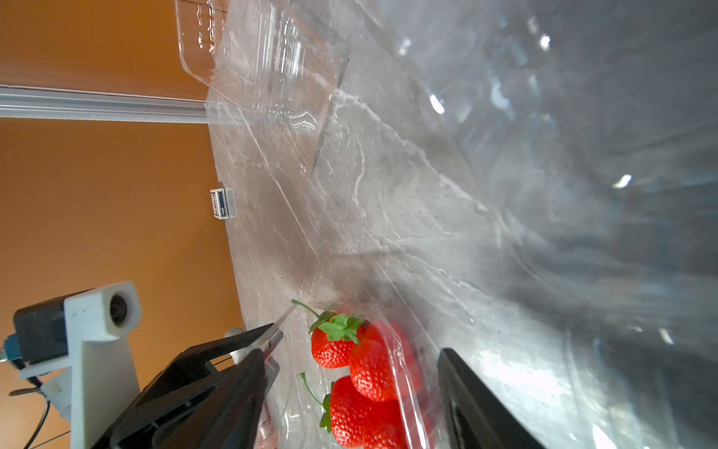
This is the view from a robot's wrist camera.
How much does the wrist need to advance for the fingertips to be even with the strawberry at (337, 331)? Answer in a sentence. Answer: Along the gripper's pointing direction, the strawberry at (337, 331) lies ahead of the fingertips by 56mm.
Where does the strawberry at (337, 331) sit laterally compared with the fingertips? Answer in a sentence. Answer: The sideways correction needed to align the end effector with the strawberry at (337, 331) is 10mm left.
